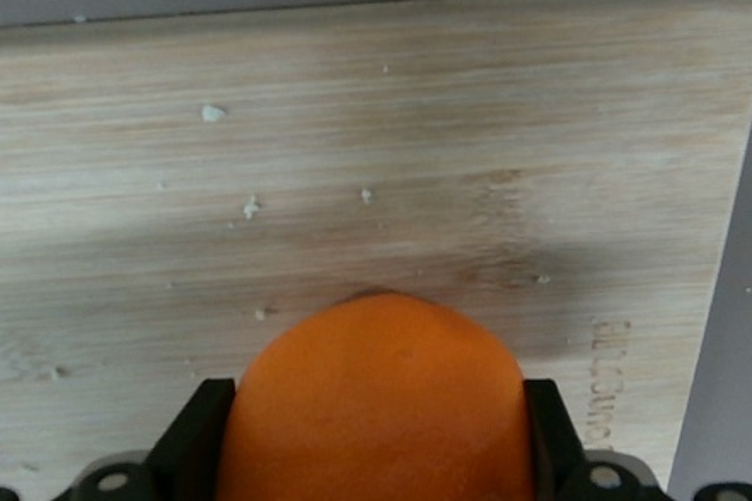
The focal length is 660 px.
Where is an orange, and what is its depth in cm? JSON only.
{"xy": [377, 428], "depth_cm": 12.3}
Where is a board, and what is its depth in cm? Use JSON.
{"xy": [116, 203], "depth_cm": 14.6}
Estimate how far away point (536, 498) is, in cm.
13.1
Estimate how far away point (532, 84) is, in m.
0.135
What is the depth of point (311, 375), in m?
0.132
